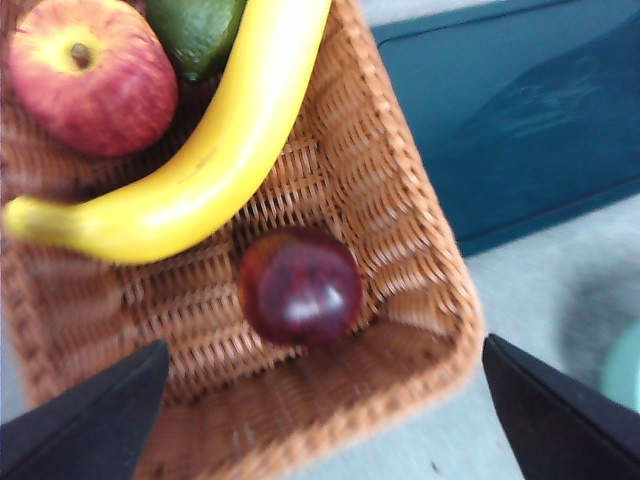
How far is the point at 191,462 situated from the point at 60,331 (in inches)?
3.12

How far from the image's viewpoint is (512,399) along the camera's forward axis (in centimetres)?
10.5

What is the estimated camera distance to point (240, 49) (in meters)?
0.231

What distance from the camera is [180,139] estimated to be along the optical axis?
25.9 centimetres

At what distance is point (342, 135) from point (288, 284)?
10.2cm

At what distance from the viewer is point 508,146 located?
31.1cm

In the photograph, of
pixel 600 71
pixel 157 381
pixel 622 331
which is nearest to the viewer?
pixel 157 381

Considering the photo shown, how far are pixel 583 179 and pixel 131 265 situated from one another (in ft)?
0.975

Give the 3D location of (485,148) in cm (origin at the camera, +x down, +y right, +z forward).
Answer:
(-6.2, 10.6, 30.7)

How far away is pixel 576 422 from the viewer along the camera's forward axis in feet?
0.271

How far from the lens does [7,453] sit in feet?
0.238

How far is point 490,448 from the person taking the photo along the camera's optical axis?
0.902 feet

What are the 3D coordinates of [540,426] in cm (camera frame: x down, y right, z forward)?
(3.9, 4.4, 9.5)

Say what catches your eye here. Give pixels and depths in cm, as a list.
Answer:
- green fruit (199, 31): 23.1 cm
- plum (298, 286): 20.1 cm
- banana (199, 171): 22.1 cm
- wicker basket (420, 240): 23.2 cm
- red apple (90, 75): 19.7 cm

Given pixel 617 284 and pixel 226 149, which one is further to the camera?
pixel 617 284

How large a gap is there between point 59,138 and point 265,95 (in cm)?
9.5

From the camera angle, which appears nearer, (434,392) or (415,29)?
(434,392)

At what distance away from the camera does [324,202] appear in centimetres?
27.3
